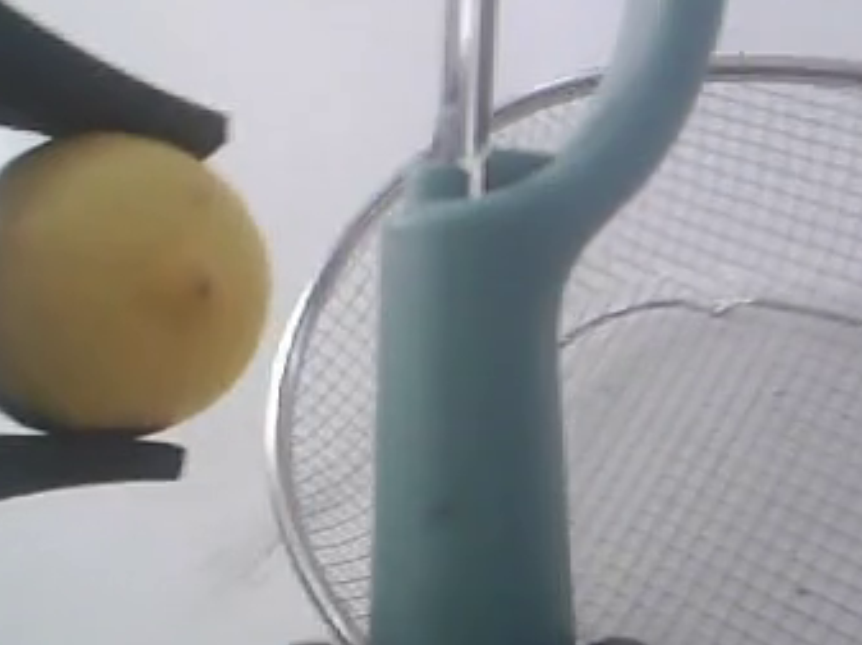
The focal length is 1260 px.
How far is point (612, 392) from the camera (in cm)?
40.3
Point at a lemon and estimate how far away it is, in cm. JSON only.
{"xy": [103, 287], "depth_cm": 21.1}
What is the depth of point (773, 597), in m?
0.359
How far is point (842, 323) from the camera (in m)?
0.384
